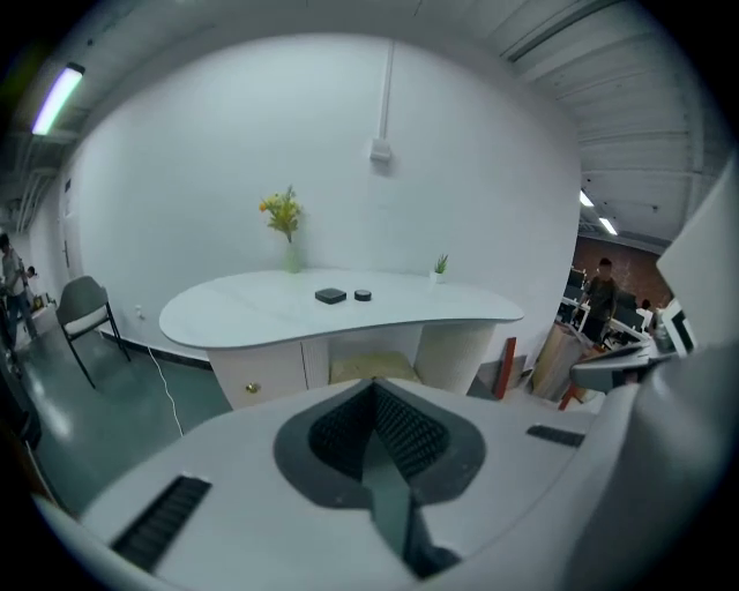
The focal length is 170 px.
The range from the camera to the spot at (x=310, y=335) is 312 mm.
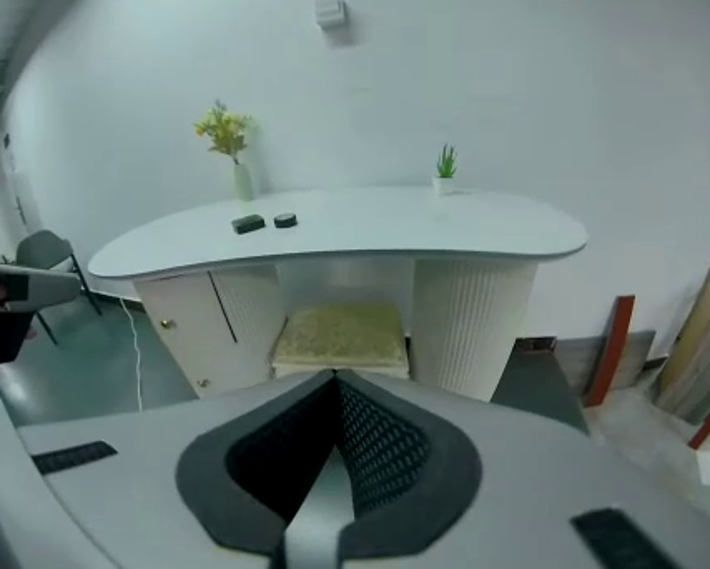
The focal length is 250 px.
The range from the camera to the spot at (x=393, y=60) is 601 mm.
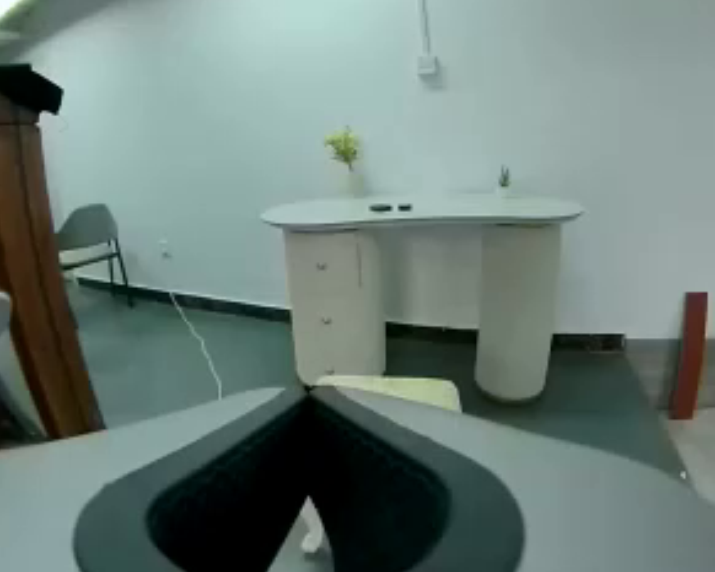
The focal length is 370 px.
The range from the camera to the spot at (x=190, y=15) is 1656 mm.
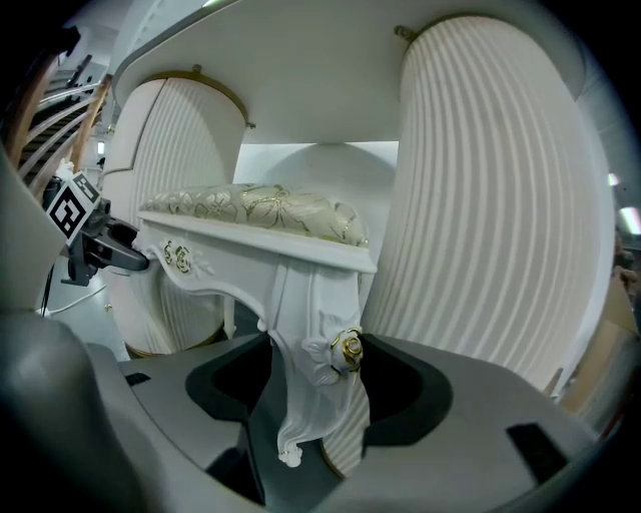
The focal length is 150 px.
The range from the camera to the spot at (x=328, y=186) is 550 mm.
